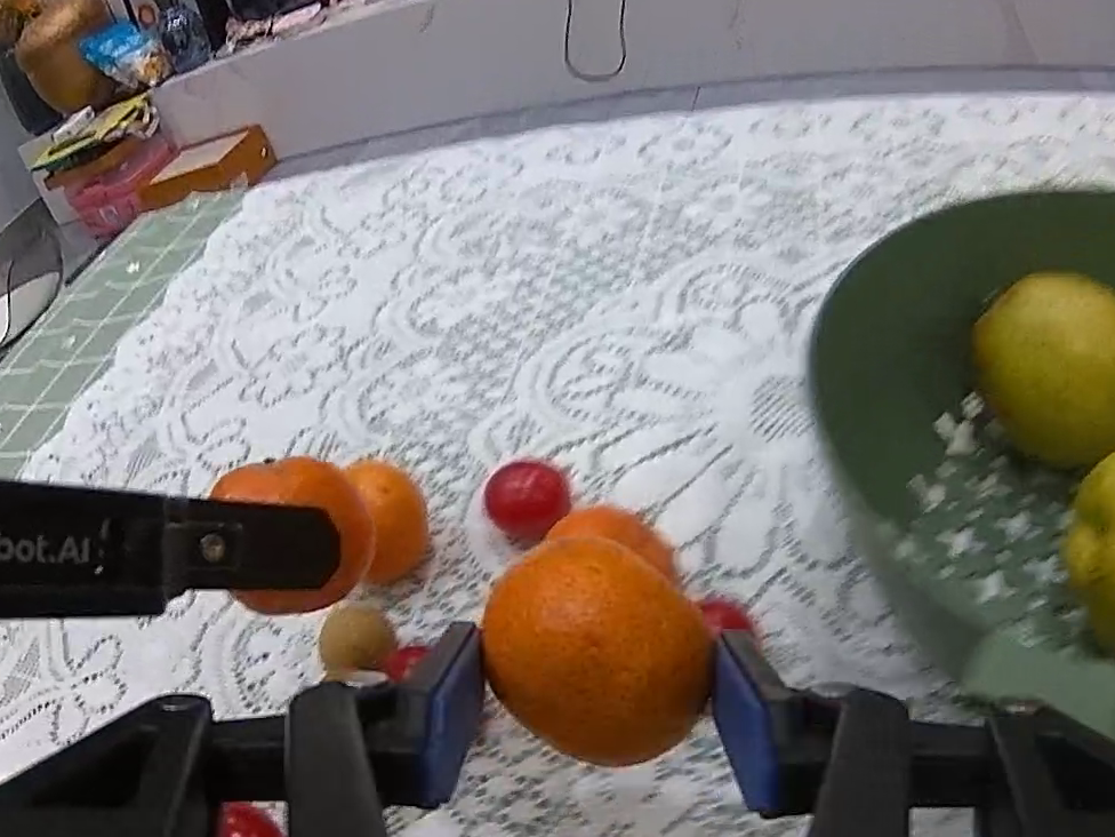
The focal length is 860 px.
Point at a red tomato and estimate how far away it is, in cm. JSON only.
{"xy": [528, 493], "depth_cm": 30.8}
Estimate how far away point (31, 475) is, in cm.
45.3
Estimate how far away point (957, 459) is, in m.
0.292
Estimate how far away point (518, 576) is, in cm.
14.9
